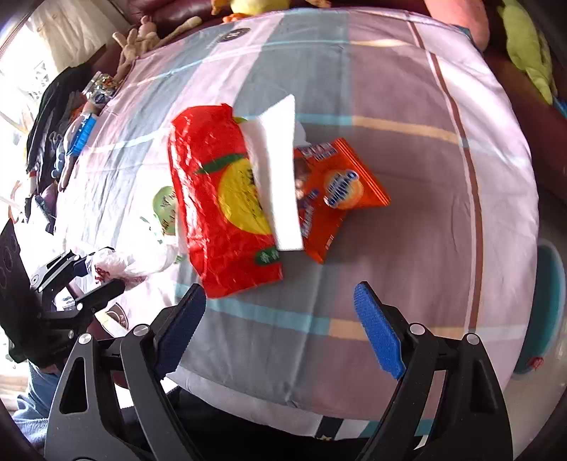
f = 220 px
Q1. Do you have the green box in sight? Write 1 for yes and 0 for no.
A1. 0

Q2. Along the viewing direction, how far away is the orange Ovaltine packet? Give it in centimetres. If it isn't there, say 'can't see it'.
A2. I'd estimate 16.0 centimetres.

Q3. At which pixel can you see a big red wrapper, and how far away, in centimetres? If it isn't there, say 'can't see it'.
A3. (220, 198), 17.7 centimetres

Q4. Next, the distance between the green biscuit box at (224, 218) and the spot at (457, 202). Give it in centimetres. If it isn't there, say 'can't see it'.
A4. can't see it

